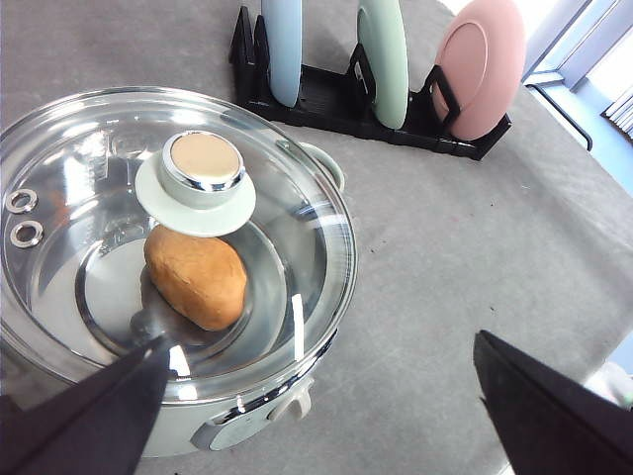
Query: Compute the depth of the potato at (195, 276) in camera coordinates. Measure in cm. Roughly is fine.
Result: 32
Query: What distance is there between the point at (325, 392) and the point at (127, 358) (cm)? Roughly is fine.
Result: 33
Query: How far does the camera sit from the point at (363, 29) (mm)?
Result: 592
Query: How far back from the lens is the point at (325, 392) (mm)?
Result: 416
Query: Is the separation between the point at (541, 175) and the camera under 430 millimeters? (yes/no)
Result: No
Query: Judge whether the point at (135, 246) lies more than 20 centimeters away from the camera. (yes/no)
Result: Yes
